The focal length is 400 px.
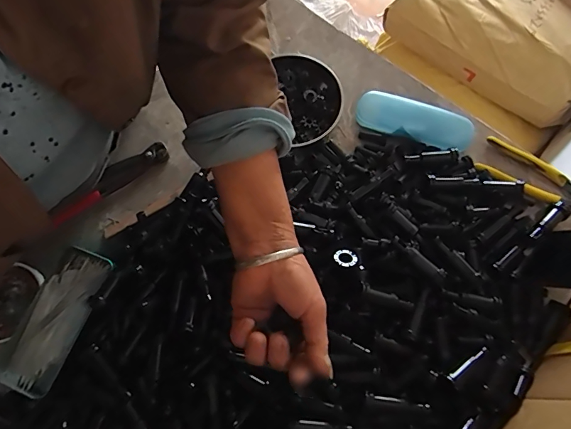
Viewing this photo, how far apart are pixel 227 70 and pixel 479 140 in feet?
1.257

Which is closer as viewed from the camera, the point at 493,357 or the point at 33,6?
the point at 33,6

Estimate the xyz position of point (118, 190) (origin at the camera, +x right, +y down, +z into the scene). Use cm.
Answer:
(-21.7, -3.1, 52.7)

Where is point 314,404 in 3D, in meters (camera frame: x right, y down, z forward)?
(0.030, 0.189, 0.403)

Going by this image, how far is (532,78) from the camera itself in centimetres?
115.3

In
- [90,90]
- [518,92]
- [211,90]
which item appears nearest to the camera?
[90,90]

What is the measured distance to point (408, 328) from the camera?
425 millimetres

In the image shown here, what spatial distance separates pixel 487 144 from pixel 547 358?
0.894 ft

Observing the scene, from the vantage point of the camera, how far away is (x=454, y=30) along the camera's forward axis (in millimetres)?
1207

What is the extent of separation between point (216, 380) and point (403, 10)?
49.19 inches

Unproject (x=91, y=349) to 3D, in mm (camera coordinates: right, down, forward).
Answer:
(-201, 140, 422)

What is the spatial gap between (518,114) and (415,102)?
979 millimetres

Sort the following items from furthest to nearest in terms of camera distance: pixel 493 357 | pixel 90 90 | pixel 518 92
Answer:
pixel 518 92, pixel 493 357, pixel 90 90

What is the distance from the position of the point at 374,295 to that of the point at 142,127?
376mm

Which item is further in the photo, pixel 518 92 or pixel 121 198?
pixel 518 92

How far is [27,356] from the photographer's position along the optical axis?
0.439 metres

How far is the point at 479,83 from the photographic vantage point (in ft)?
4.111

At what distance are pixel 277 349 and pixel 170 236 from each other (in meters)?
0.187

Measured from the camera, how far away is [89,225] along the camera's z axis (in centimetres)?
50.7

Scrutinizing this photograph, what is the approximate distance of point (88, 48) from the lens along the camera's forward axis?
0.769ft

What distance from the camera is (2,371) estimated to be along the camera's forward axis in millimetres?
435

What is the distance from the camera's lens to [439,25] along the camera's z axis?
1.222 meters
